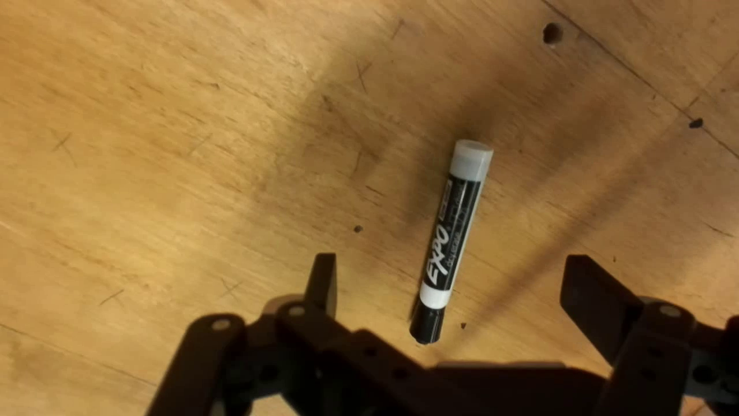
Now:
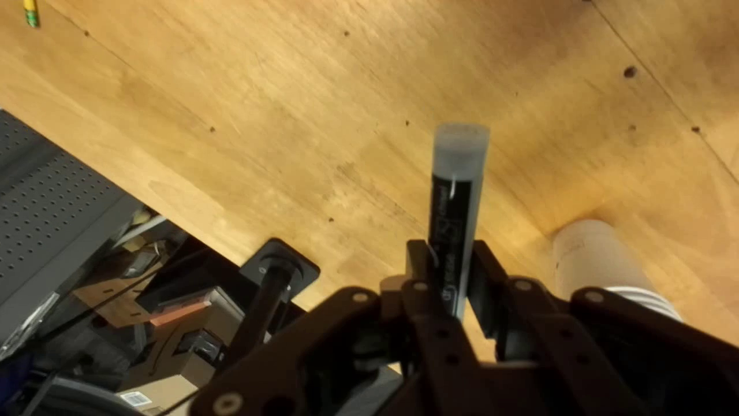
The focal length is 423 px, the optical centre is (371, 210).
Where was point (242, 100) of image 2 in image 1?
hidden
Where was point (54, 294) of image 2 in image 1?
out of view
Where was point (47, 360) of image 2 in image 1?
out of view
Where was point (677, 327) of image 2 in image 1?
on the gripper
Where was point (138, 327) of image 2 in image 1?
out of view
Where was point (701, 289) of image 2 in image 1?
out of view
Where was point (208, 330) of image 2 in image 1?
out of view
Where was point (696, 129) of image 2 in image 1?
out of view
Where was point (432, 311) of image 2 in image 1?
on the gripper
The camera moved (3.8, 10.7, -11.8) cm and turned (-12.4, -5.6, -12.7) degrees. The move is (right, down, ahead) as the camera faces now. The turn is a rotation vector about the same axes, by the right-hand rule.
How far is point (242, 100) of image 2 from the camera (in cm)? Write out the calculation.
Same point in image 1: hidden, so can't triangulate
Depth by eye ≈ 39.9 cm
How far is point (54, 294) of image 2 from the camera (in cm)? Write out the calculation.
Same point in image 1: out of view, so can't triangulate
Depth by eye ≈ 92.7 cm
